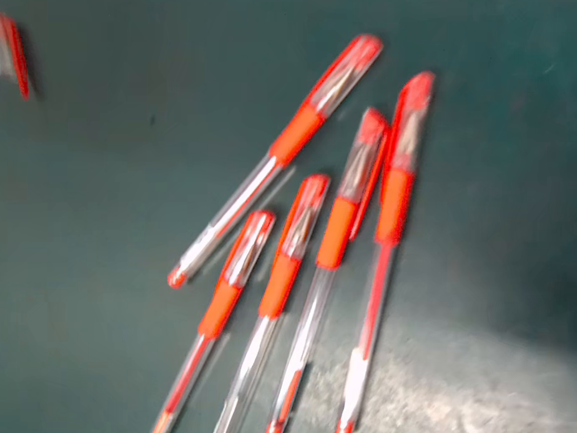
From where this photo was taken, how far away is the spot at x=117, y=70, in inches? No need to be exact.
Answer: 11 inches
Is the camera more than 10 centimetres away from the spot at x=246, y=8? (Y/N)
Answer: Y
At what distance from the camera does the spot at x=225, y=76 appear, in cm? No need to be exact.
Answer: 23 centimetres
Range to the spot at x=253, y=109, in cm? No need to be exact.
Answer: 22 centimetres
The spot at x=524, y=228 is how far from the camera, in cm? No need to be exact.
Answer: 15 centimetres
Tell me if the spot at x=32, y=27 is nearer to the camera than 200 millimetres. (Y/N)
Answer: N
